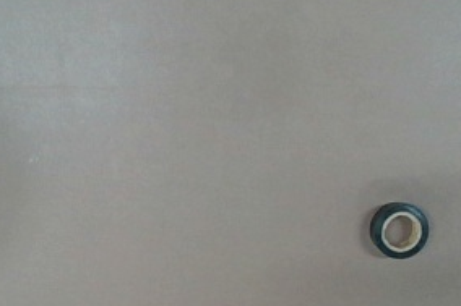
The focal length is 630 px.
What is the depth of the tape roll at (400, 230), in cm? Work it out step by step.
Real size ≈ 5.5 cm
Edges: (370, 230), (429, 230)
Size in the image = 429 - 370 = 59 px
Distance = focal length · real size / size in the image = 630 · 5.5 / 59 = 58.7 cm
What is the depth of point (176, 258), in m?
0.617
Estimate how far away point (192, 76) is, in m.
0.587
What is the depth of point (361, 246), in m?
0.613
